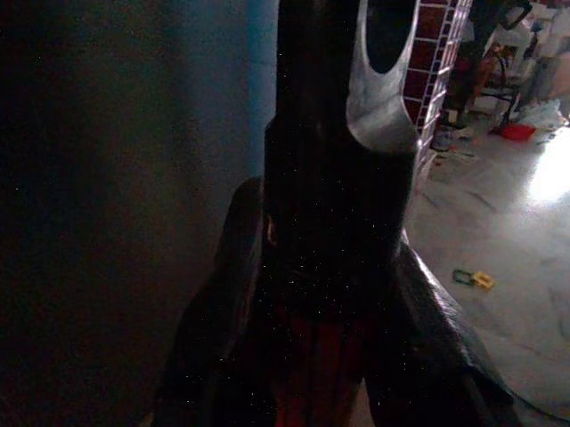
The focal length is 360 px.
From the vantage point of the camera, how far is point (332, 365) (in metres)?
0.07

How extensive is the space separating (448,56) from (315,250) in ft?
2.36

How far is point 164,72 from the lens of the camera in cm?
55.0

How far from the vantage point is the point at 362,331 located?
0.222 ft

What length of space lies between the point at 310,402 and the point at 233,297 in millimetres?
30

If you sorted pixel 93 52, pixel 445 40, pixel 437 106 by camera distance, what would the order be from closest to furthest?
pixel 93 52
pixel 445 40
pixel 437 106

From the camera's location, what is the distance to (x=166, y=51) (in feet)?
1.77

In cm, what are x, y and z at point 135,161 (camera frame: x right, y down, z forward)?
(-23.4, -7.7, 55.6)

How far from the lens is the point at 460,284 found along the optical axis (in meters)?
1.27

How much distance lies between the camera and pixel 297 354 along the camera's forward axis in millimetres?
67

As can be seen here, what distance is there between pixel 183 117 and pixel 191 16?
15.6cm

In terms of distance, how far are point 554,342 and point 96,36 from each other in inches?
53.14

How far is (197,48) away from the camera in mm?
592

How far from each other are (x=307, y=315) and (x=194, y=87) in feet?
2.02

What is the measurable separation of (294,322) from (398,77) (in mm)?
47

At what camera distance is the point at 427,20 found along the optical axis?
1.934 ft

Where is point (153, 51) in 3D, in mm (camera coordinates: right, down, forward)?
(-194, -231, 522)

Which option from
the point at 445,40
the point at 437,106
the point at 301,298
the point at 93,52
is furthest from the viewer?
the point at 437,106

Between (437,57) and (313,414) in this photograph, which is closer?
(313,414)

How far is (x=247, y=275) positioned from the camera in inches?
2.60

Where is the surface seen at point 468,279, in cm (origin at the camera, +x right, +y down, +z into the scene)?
(64.3, 24.5, 129.2)

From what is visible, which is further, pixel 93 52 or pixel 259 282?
pixel 93 52
